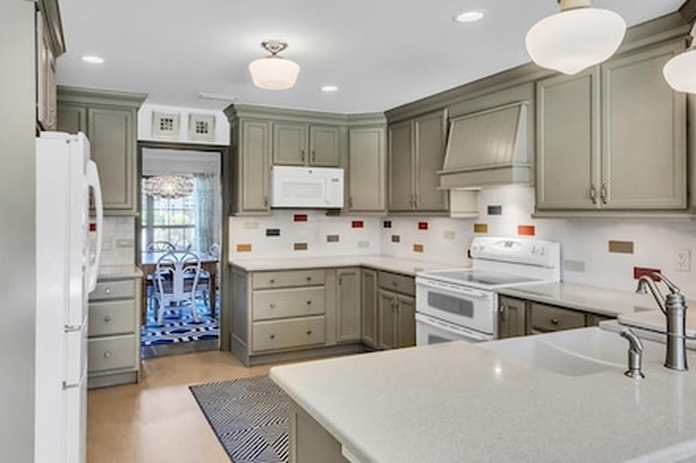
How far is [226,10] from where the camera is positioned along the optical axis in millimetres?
2231

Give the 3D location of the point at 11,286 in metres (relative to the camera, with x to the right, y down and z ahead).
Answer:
(-1.34, 0.22, 1.84)

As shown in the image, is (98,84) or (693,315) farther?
(98,84)

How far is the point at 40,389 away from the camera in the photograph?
1.94 meters

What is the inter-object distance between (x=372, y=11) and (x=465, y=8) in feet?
1.45

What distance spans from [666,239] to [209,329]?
452cm

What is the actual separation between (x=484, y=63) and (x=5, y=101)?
8.94ft

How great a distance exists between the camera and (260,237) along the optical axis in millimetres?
4748

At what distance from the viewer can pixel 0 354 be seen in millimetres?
1846

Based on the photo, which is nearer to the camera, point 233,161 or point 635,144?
point 635,144

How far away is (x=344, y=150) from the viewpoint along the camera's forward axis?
4.78m

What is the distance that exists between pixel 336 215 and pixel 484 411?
3952 millimetres

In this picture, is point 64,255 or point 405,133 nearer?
point 64,255

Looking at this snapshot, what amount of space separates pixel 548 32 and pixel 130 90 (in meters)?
3.42

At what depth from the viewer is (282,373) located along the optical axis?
141 centimetres

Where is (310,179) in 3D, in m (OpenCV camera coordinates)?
(-0.36, -0.50, 4.54)

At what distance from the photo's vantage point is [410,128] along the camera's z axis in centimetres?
439

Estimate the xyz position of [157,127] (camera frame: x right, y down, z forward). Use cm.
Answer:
(-175, -96, 427)

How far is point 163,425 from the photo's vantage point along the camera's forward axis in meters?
3.07

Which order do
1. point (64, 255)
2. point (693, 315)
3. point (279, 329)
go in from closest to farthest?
point (64, 255) → point (693, 315) → point (279, 329)

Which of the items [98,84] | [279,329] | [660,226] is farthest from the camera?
[279,329]

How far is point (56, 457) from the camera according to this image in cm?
199

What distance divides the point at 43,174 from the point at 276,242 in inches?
118
